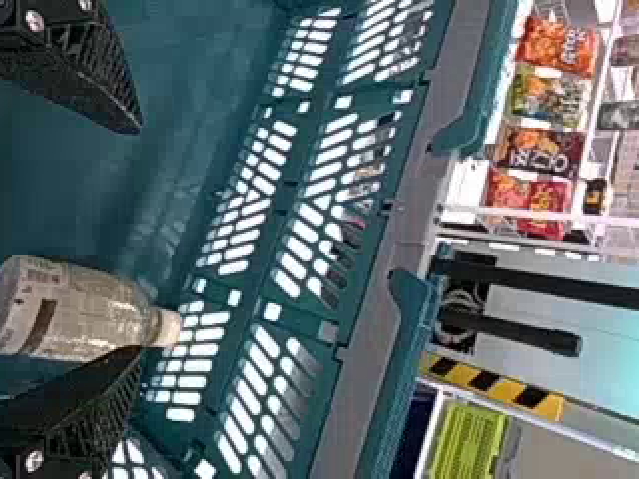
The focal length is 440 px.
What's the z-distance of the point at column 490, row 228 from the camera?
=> Around 4.1ft.
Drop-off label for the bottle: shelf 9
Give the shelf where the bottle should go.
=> Shelf 9
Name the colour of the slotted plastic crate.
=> Dark teal green
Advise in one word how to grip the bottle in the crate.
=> Gently
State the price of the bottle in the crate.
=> Can't tell from the photo
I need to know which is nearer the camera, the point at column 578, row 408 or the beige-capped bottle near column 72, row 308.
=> The beige-capped bottle near column 72, row 308 sits closer.
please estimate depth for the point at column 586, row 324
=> It's 5.6ft away.
